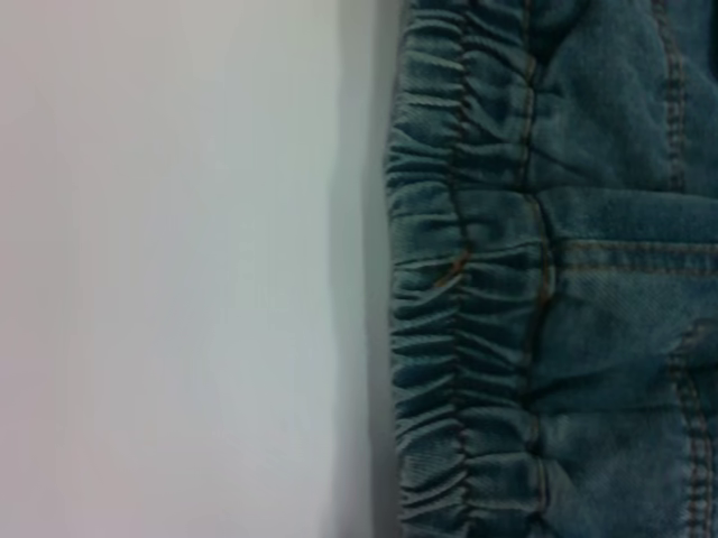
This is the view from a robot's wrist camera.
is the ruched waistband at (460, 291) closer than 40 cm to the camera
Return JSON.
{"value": true}
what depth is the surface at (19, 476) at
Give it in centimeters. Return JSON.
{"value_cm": 15.4}
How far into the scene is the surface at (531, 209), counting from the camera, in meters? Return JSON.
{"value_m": 0.204}
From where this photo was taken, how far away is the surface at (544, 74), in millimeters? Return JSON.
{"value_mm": 210}
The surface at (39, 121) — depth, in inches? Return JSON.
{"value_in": 6.4}
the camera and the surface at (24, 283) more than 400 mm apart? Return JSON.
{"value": false}
